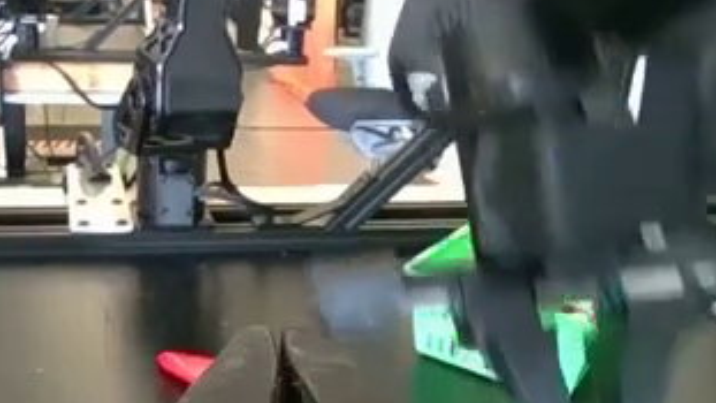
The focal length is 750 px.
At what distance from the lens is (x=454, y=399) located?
16.85 inches

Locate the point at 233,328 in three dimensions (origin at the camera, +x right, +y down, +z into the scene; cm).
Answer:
(-8.0, 8.1, 47.1)

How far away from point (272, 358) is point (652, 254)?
7.45 inches

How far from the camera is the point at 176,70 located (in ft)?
1.751

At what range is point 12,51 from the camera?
4.791ft

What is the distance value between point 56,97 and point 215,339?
1184 mm

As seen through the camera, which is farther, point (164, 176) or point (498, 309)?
point (164, 176)

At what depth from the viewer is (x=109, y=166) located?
69.0cm

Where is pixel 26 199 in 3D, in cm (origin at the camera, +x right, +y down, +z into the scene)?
(-31.5, -0.3, 66.9)

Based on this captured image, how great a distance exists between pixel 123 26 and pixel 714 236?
1.731 m

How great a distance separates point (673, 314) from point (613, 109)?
70 mm

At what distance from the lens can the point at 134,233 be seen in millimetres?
566

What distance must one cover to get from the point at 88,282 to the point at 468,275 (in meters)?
0.336

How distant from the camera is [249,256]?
23.21 inches

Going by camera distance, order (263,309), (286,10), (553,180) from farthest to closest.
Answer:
(286,10)
(263,309)
(553,180)

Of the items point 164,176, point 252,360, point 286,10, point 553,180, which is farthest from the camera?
point 286,10

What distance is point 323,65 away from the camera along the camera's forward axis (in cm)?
353.9

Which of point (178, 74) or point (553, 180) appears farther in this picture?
point (178, 74)

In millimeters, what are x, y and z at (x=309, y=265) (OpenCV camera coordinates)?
(-40, 51, 589)

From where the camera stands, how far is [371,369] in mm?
447

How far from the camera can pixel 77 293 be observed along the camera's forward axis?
19.22 inches

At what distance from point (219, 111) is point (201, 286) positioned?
0.442 ft

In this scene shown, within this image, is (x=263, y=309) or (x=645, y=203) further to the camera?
(x=263, y=309)
